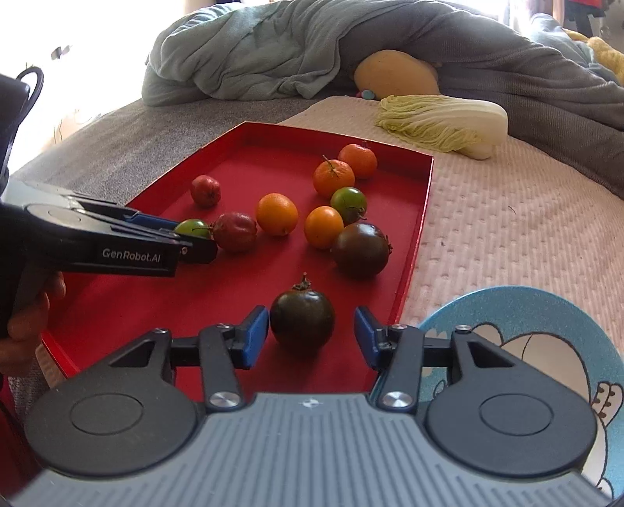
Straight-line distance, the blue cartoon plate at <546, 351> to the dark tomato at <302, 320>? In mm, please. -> about 163 mm
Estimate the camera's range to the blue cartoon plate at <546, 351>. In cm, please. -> about 14.2 cm
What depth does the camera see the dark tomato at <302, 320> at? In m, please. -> about 0.139 m
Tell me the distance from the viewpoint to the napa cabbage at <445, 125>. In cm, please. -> about 32.4 cm
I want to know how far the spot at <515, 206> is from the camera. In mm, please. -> about 259 mm
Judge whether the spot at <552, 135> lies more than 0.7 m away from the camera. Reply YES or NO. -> NO
